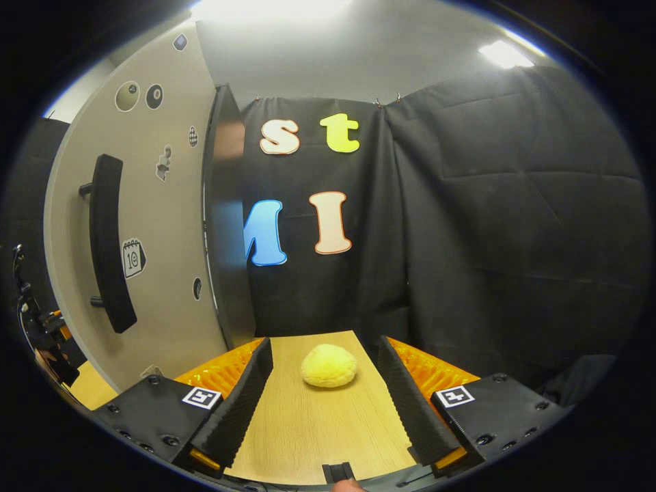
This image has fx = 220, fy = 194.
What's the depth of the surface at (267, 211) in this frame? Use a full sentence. From the viewpoint of this photo, the surface at (267, 211) is 0.868 metres away.
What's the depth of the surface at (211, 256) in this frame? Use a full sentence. From the viewpoint of this photo, the surface at (211, 256) is 0.366 metres away.
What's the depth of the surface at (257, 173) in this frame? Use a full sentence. From the viewpoint of this photo, the surface at (257, 173) is 0.860 metres away.
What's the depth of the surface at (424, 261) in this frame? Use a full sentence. From the viewpoint of this photo, the surface at (424, 261) is 0.811 metres away.
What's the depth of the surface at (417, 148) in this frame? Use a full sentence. From the viewpoint of this photo, the surface at (417, 148) is 0.794 metres away.
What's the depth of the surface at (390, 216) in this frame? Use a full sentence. From the viewpoint of this photo, the surface at (390, 216) is 0.934 metres away.
